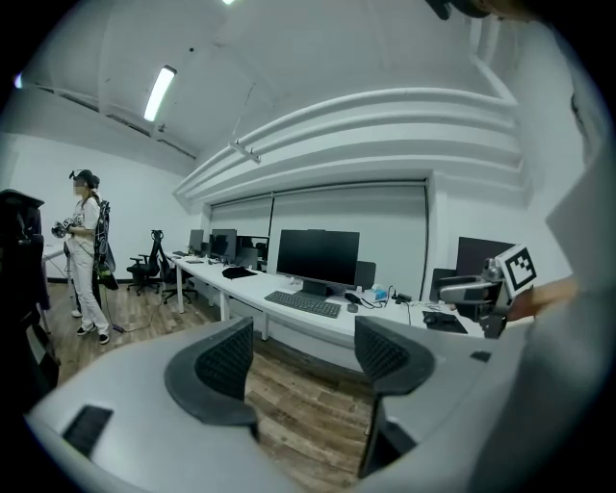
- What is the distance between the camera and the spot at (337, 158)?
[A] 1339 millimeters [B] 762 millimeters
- [A] 1339 millimeters
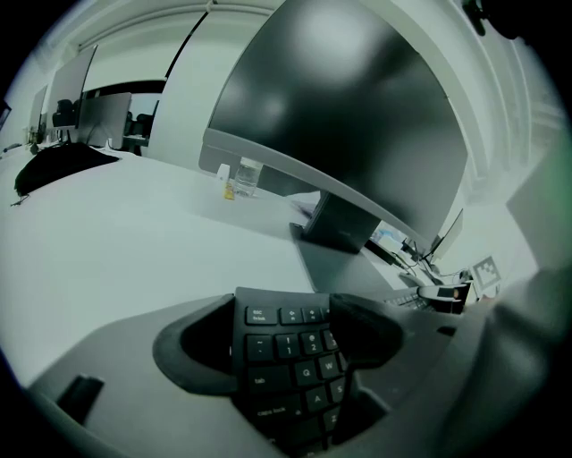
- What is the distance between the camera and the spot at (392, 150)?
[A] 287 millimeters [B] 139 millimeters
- [B] 139 millimeters
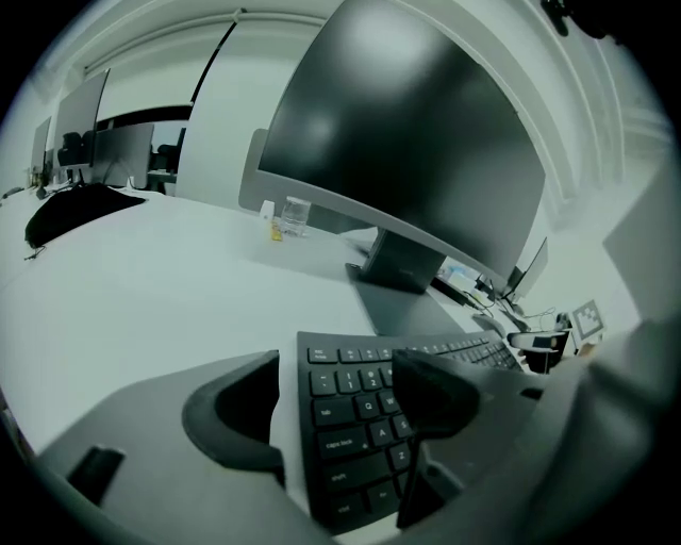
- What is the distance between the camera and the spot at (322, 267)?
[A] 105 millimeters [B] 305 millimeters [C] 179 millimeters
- [B] 305 millimeters
